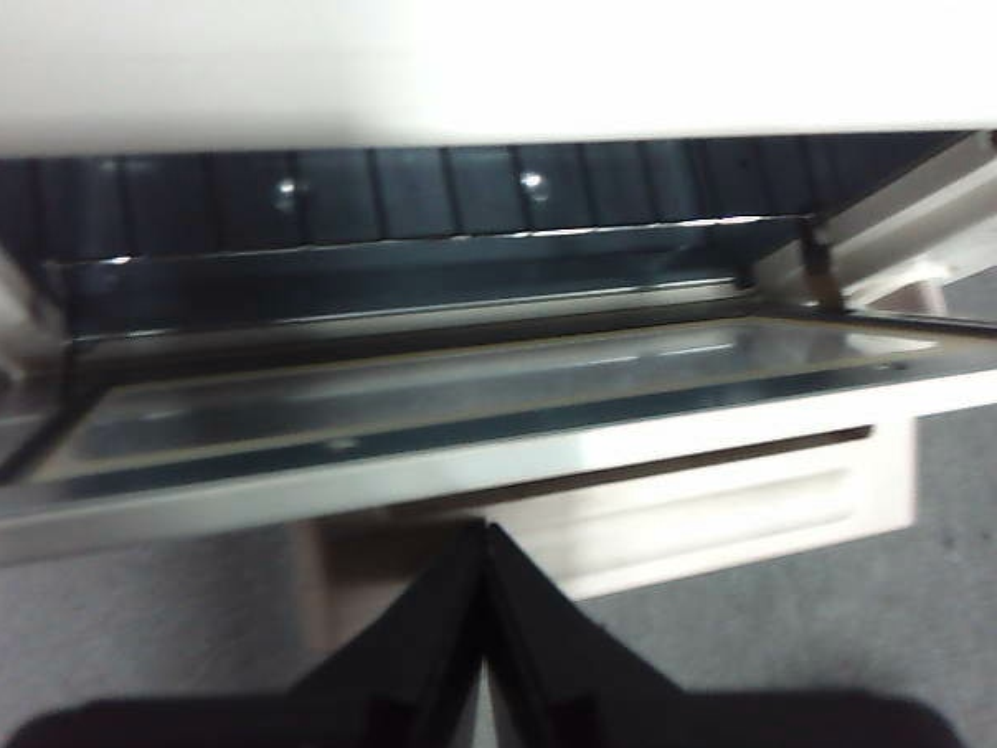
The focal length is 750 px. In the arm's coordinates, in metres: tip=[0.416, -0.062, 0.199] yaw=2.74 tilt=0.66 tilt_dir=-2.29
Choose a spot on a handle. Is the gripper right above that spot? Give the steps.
Handle: pixel (373, 565)
Where the gripper would land: (375, 593)
Error right in the image ≈ -0.014 m
Error up in the image ≈ 0.004 m
Image right, in the arm's axes = (cos(yaw), sin(yaw)) = (cos(2.74), sin(2.74)) = (-0.920, 0.391)
Image up, in the arm's axes = (-sin(yaw), cos(yaw)) = (-0.391, -0.920)
Move = error right · image right + error up · image up = -0.014 · (-0.920, 0.391) + 0.004 · (-0.391, -0.920) = (0.011, -0.009) m
Target = tip + move = (0.416, -0.062) + (0.011, -0.009) = (0.427, -0.071) m
Length of the move = √(0.011² + (-0.009)²) = 0.014 m
Lined up (within 0.02 m)? 0.014 < 0.02, so yes
